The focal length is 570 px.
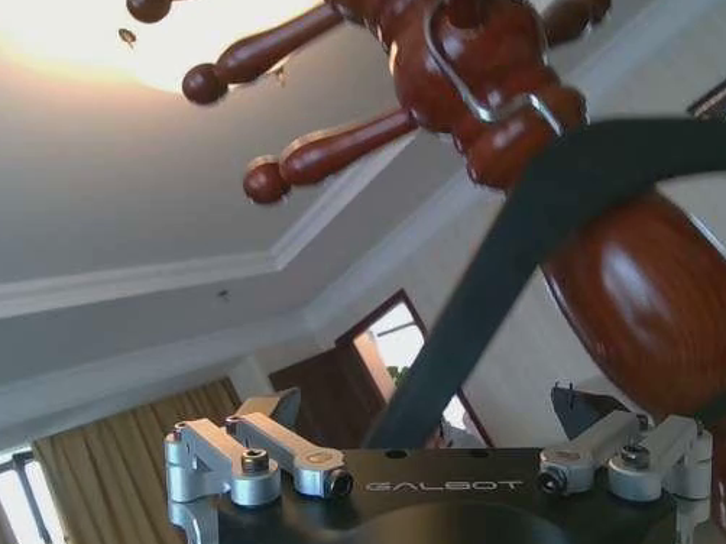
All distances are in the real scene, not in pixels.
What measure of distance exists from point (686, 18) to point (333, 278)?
117.83 inches

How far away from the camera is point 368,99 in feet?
9.260

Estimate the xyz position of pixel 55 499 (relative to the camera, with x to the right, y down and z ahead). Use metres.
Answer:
(-1.943, 1.444, 3.712)

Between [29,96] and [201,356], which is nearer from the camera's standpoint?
[29,96]

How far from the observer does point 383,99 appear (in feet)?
9.416

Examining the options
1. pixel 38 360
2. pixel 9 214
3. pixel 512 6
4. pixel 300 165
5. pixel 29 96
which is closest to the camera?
pixel 512 6

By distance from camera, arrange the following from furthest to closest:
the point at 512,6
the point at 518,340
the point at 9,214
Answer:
the point at 518,340
the point at 9,214
the point at 512,6

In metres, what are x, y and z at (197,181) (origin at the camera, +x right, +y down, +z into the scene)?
(-0.782, -0.430, 2.750)

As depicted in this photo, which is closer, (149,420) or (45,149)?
(45,149)

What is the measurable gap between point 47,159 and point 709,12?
330.3cm

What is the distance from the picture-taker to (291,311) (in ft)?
16.197

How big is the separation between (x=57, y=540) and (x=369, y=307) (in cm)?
263.5

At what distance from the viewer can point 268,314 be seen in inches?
183.90

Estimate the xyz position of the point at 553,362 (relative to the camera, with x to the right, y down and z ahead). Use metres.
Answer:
(1.281, 0.608, 3.768)

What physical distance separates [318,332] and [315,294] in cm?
40.7

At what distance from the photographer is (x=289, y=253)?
379.0 centimetres

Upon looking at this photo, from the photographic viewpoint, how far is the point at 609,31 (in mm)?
3097

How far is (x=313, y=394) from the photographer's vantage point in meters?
4.480

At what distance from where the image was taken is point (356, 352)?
4.948 meters

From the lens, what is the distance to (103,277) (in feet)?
9.961

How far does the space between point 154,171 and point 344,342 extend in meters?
2.724

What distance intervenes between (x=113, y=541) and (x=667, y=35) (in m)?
4.583

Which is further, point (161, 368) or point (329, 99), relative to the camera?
point (161, 368)
